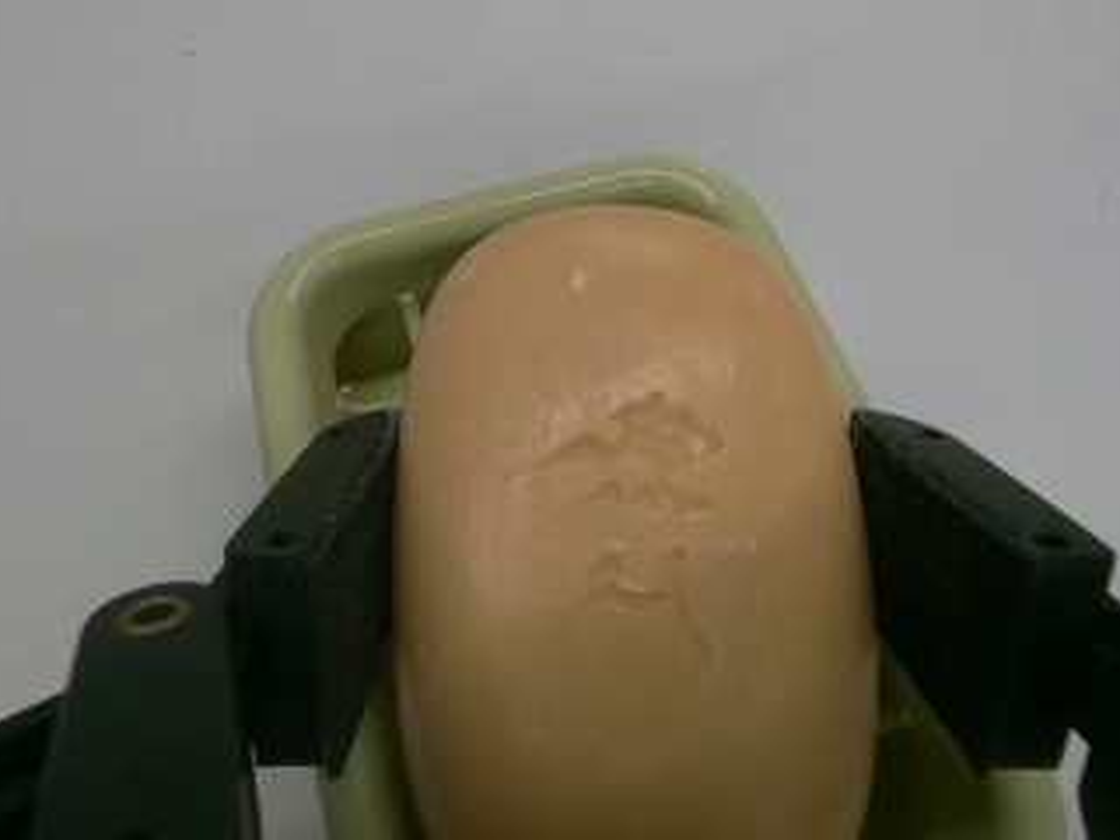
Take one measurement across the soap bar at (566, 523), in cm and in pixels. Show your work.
True size ≈ 5.1 cm
Opposite edges: (397, 523), (859, 523)
Size in the image = 859 − 397 = 462 px
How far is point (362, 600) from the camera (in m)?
0.078
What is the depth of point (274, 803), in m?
0.116
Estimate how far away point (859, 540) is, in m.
0.086
